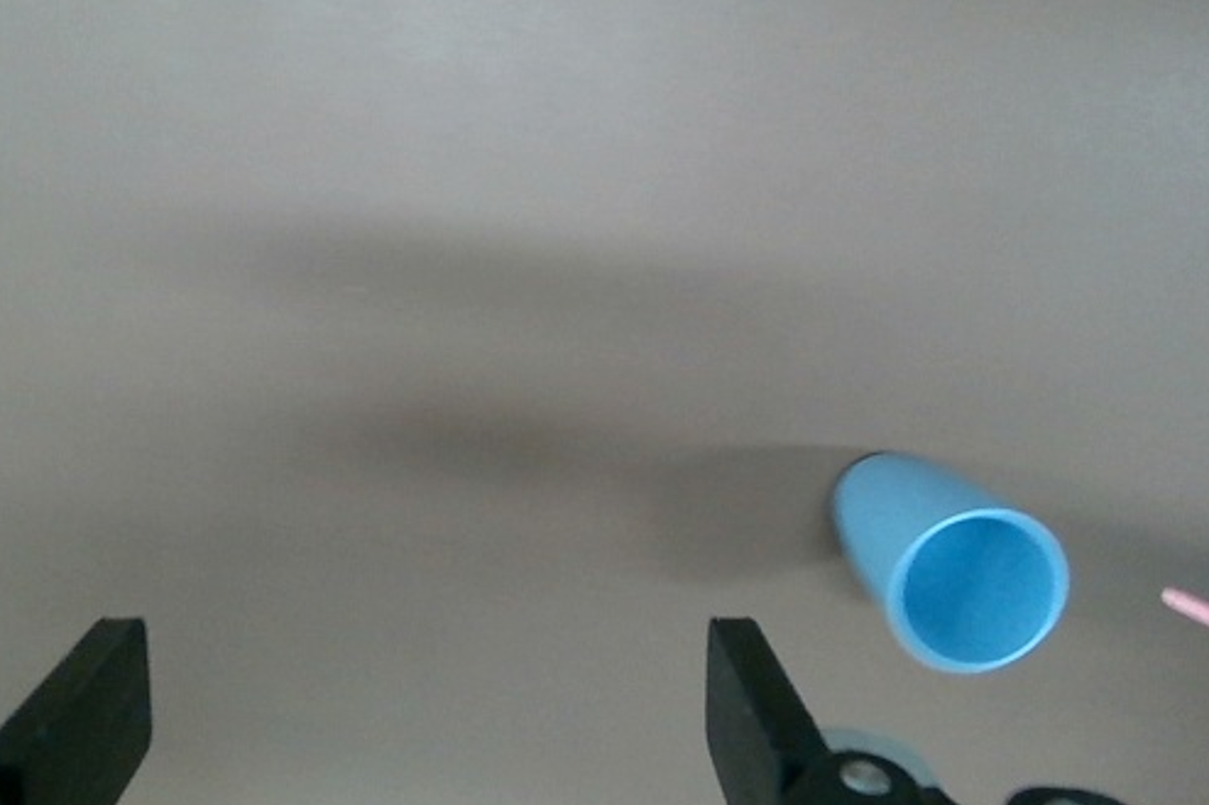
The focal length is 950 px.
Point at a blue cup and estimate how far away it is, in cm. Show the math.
Pixel: (967, 576)
Edge pixels: (897, 638), (983, 489)
Size in the image = sqrt((983 - 897)^2 + (638 - 489)^2) = 172 px
True size: about 7.9 cm
Depth = focal length * true size / size in the image = 950 * 7.9 / 172 = 43.6 cm
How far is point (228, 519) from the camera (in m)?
0.517
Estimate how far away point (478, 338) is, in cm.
50.2
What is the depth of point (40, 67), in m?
0.471
